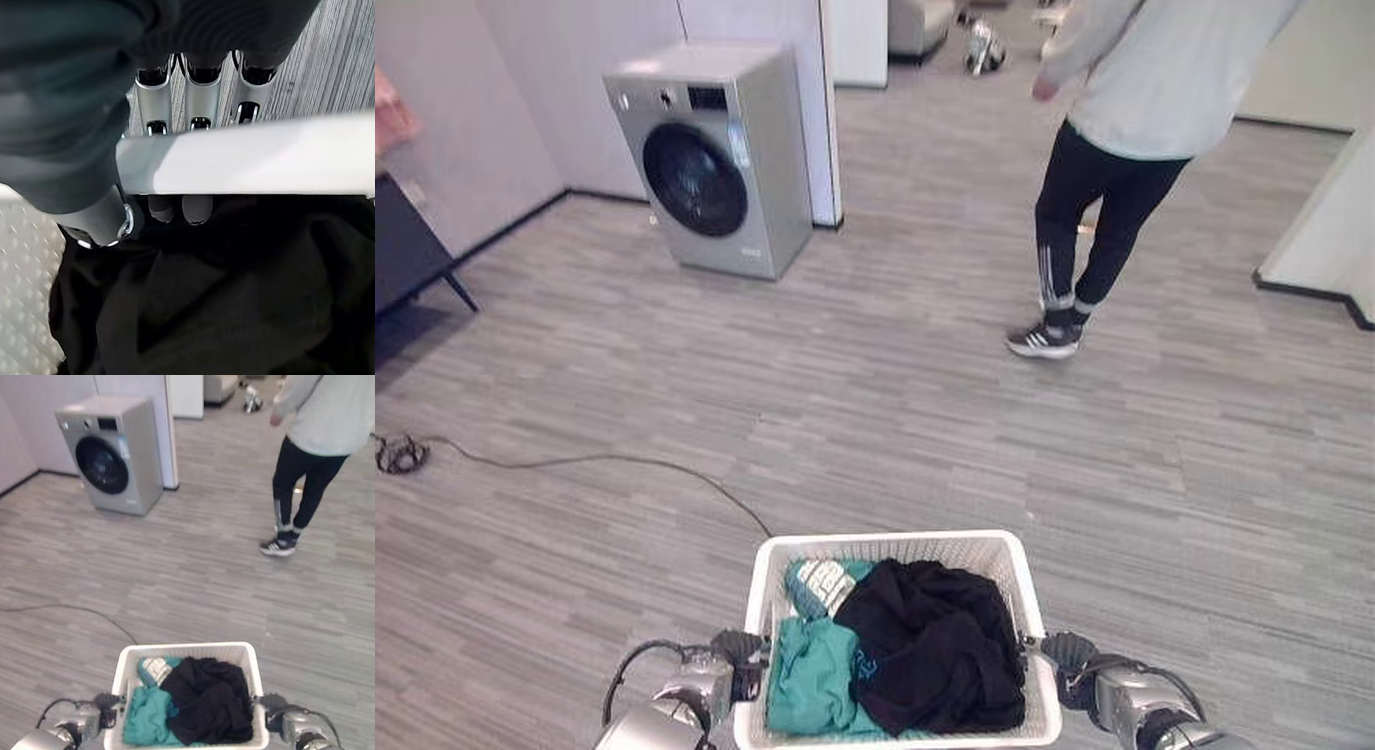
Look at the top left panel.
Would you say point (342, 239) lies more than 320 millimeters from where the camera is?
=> No.
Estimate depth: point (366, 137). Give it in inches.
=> 2.7 inches.
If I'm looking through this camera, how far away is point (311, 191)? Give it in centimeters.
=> 7.9 centimeters.
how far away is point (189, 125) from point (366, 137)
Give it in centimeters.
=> 9.3 centimeters.
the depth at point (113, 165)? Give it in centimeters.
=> 6.7 centimeters.
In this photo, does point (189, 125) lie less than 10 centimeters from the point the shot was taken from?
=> No.
